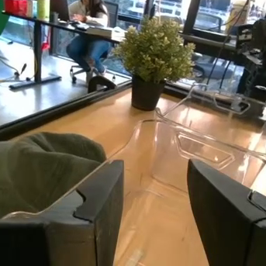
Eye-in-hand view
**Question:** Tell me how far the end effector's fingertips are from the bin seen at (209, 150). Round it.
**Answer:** 24 centimeters

